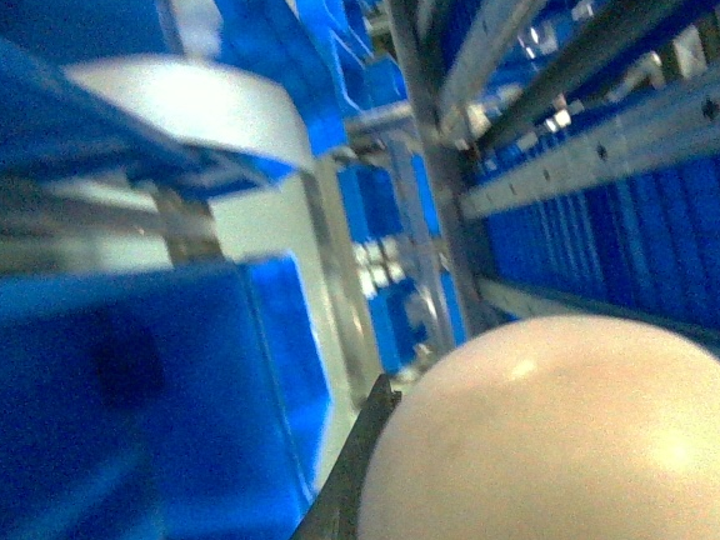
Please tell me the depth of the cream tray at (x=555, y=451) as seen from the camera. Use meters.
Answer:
Looks like 0.074 m.
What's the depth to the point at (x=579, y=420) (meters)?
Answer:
0.076 m, roughly.
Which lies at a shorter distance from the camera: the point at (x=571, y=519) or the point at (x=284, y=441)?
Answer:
It looks like the point at (x=571, y=519) is nearer.
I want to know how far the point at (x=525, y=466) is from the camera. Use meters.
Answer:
Roughly 0.074 m.
